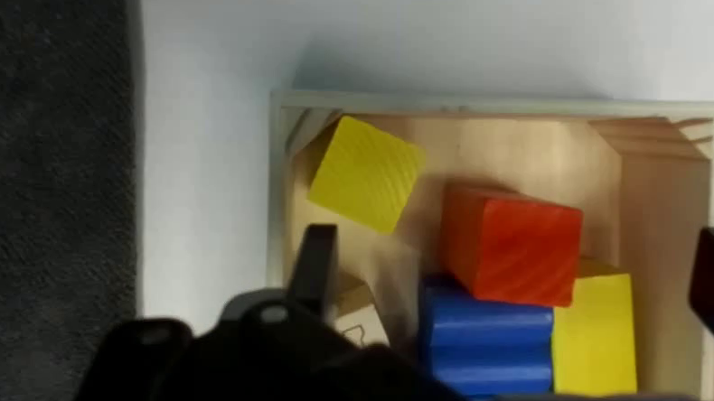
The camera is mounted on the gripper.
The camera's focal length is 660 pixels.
how far is the point at 52,131 from the point at 243,289 in real life
In millimeters, please. Answer in a sentence. -> The point at 243,289 and the point at 52,131 are 85 millimetres apart.
If I drew a straight line from the point at 368,155 to the point at 484,196, how long would it be in millimeters? Answer in a sentence. -> The distance of the point at 368,155 from the point at 484,196 is about 40 millimetres.
Please verify whether the lens is less than 500 millimetres from the point at 52,131. Answer yes or no. -> Yes
Compare the depth of the point at 243,289 and the point at 650,121; which is closer to the camera? Answer in a sentence. -> Checking the point at 243,289 against the point at 650,121, the one with less depth is the point at 650,121.
Find the depth of the point at 513,40. In millimeters, please. Answer in a sentence. -> The point at 513,40 lies at roughly 243 millimetres from the camera.
Depth to the point at 484,196, please. In millimeters, please. Answer in a sentence. -> The depth of the point at 484,196 is 196 millimetres.
Looking at this photo, what's the depth of the point at 368,155 in millimeters? Answer in a sentence. -> The photo places the point at 368,155 at a depth of 212 millimetres.
